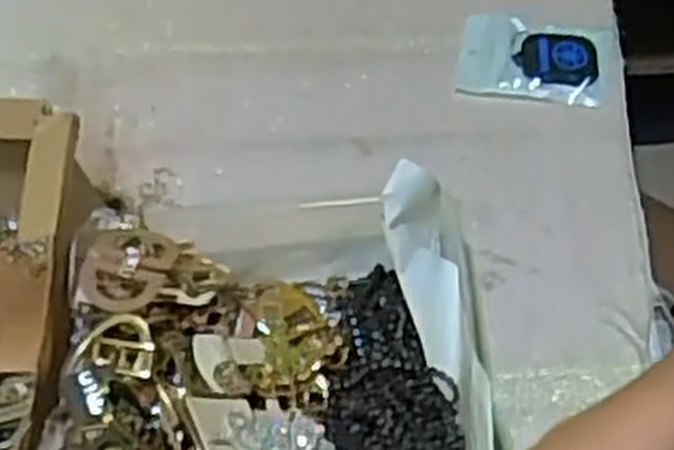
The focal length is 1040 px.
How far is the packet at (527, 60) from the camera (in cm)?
68.0
